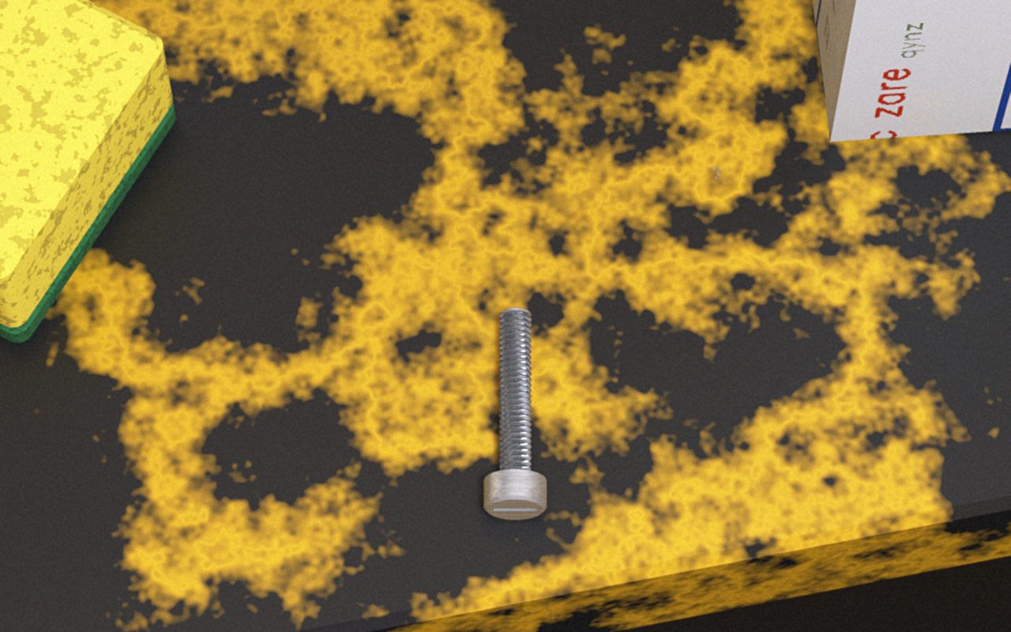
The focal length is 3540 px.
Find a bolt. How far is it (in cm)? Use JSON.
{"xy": [515, 473], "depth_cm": 63.8}
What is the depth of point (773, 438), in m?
0.65
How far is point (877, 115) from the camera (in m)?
0.67
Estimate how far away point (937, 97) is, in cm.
66.4
